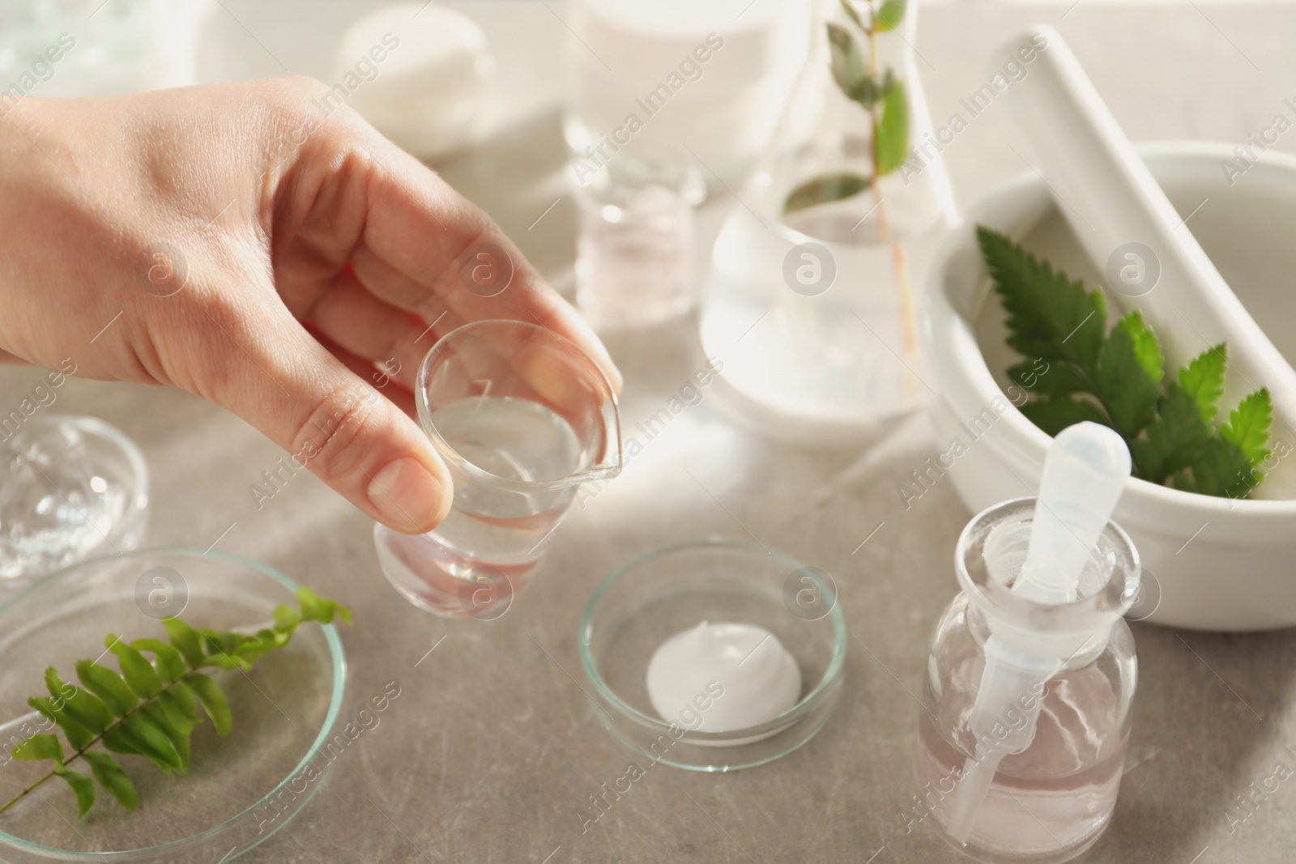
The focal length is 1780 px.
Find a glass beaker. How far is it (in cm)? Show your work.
Location: (500, 462)
Opposite edges: (446, 613), (550, 330)
Size in pixels = √((550 - 446)² + (613 - 330)²) = 302 px
Real size ≈ 5.7 cm
Depth = focal length · real size / size in pixels = 1780 · 5.7 / 302 = 33.6 cm
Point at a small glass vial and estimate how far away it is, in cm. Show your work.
Location: (637, 242)
Opposite edges: (624, 328), (648, 161)
Size in pixels = √((648 - 624)² + (328 - 161)²) = 169 px
Real size ≈ 4.1 cm
Depth = focal length · real size / size in pixels = 1780 · 4.1 / 169 = 43.2 cm
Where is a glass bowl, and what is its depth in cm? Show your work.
Location: (716, 600)
Opposite edges: (581, 652), (846, 636)
Size in pixels = √((846 - 581)² + (652 - 636)²) = 265 px
Real size ≈ 5.4 cm
Depth = focal length · real size / size in pixels = 1780 · 5.4 / 265 = 36.3 cm
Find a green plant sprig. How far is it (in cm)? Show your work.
Location: (1125, 381)
Opposite edges: (978, 241), (1257, 482)
Size in pixels = √((1257 - 978)² + (482 - 241)²) = 369 px
Real size ≈ 7.2 cm
Depth = focal length · real size / size in pixels = 1780 · 7.2 / 369 = 34.7 cm
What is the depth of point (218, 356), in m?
0.314
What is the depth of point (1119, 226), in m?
0.356
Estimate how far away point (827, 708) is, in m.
0.345
